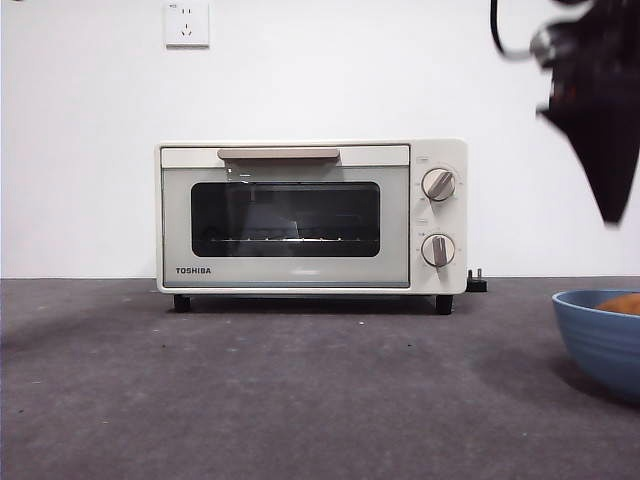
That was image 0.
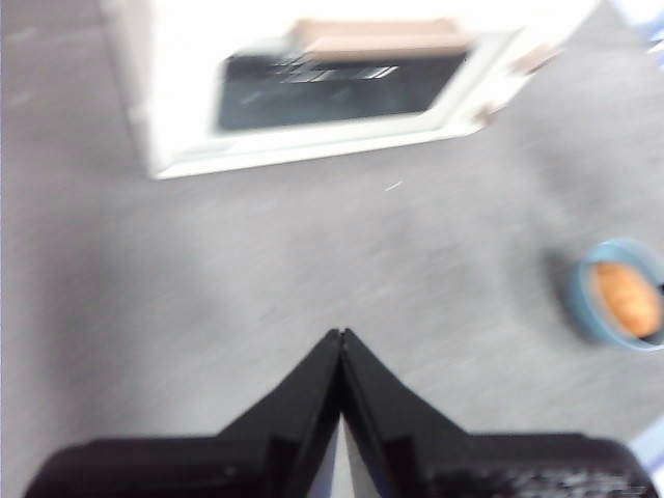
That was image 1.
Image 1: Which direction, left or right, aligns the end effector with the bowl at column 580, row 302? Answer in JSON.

{"result": "right"}

